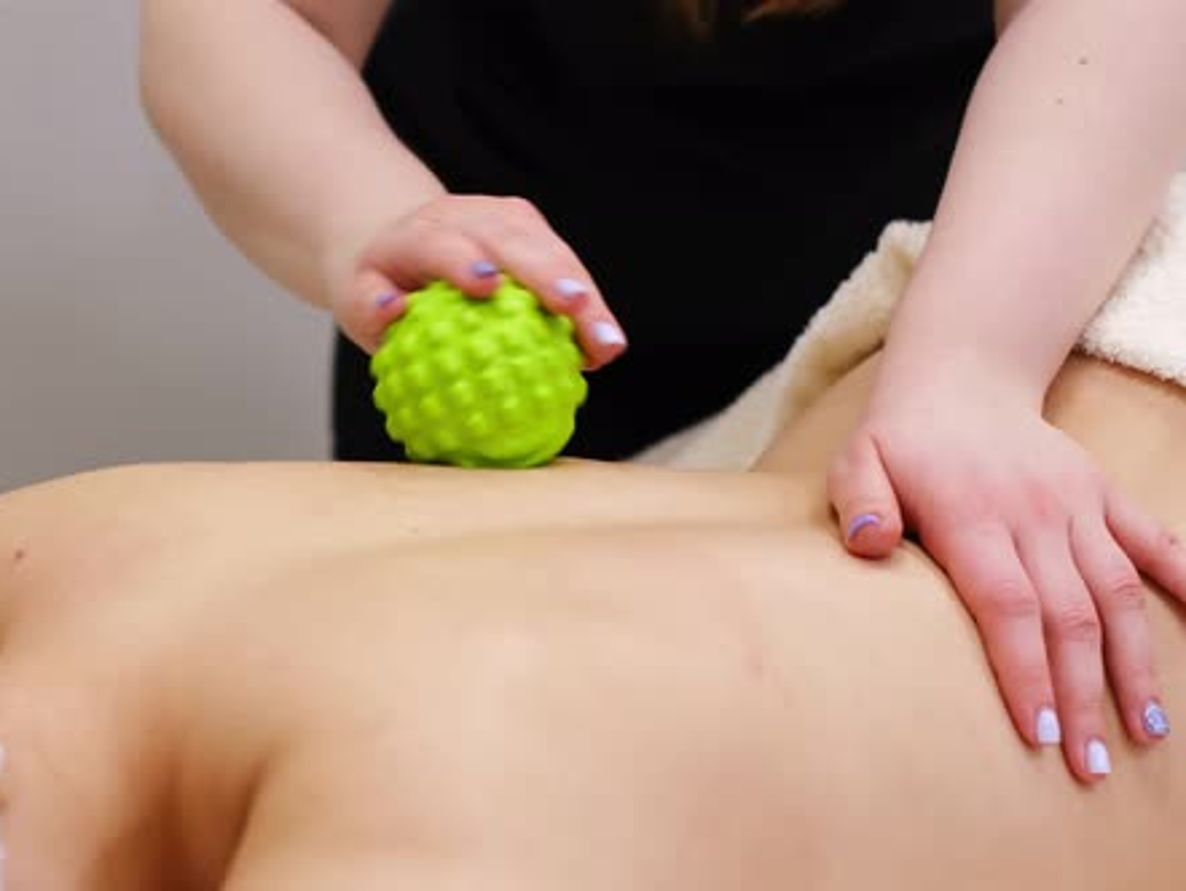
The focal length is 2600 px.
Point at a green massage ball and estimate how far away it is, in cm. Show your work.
Position in the image: (478, 379)
Edges: (374, 366), (586, 393)
Size in pixels = √((586 - 374)² + (393 - 366)²) = 214 px
Actual size ≈ 7.4 cm
Depth = focal length · actual size / size in pixels = 2600 · 7.4 / 214 = 89.9 cm
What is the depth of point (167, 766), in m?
0.79
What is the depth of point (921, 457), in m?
0.89
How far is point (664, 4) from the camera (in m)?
1.18
